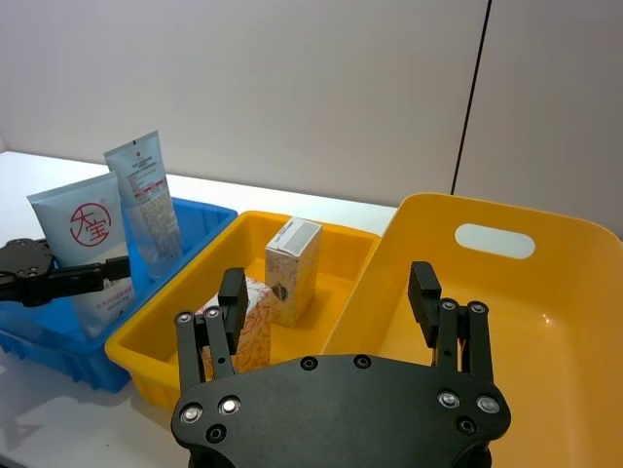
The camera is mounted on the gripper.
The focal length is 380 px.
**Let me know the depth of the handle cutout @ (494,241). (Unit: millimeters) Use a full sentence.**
The handle cutout @ (494,241) appears at a camera distance of 546 mm.

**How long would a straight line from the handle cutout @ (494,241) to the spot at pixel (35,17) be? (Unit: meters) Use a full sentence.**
The distance separating the handle cutout @ (494,241) and the spot at pixel (35,17) is roughly 0.831 m.

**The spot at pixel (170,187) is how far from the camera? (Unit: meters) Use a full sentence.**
Measured from the camera, the spot at pixel (170,187) is 0.699 m away.

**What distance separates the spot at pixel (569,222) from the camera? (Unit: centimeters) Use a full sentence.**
The estimated depth of the spot at pixel (569,222) from the camera is 36.8 cm.

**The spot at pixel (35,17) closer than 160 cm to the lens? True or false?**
true

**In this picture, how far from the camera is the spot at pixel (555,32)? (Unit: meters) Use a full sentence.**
In this image, the depth of the spot at pixel (555,32) is roughly 0.436 m.

